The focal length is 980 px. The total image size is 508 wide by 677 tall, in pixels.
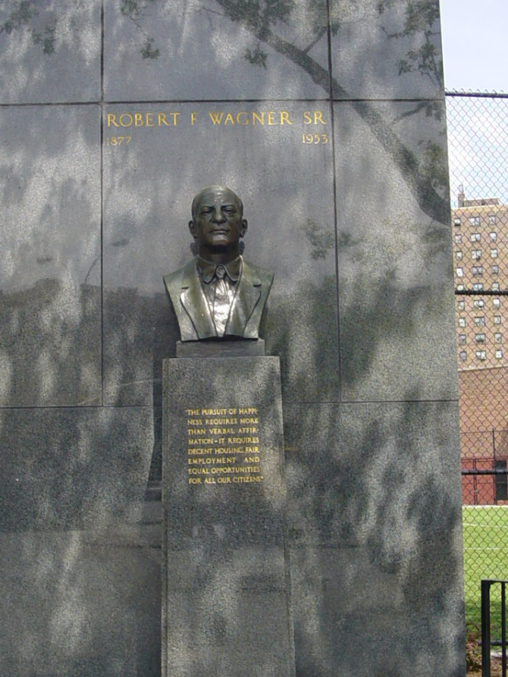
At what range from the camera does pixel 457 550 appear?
793 centimetres

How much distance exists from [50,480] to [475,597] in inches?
354

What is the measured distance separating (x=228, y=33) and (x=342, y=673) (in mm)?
5351

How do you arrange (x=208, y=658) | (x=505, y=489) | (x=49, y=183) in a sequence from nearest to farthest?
1. (x=208, y=658)
2. (x=49, y=183)
3. (x=505, y=489)

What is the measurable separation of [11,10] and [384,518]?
526 cm

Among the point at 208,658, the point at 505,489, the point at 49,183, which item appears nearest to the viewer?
the point at 208,658

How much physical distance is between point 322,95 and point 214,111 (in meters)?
0.92

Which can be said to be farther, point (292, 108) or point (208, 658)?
point (292, 108)

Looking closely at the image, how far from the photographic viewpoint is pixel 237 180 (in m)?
8.20

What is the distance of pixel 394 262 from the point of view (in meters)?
8.22

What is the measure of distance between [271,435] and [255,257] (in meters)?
1.73

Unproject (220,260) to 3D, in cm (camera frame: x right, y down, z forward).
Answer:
(-26, -61, 765)

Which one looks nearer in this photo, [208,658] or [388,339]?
[208,658]

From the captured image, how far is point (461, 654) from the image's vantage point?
7849 millimetres

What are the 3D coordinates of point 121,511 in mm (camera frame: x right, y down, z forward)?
(-1057, 1381, 7766)

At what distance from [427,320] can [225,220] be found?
1961 millimetres

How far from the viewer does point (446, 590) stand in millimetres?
7896

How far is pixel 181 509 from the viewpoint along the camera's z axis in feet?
22.9

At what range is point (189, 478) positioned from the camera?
275 inches

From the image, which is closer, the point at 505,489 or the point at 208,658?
the point at 208,658

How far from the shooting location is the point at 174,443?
7.03 m

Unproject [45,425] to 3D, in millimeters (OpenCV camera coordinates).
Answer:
(-1683, 705, 7857)

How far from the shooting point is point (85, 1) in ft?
27.3
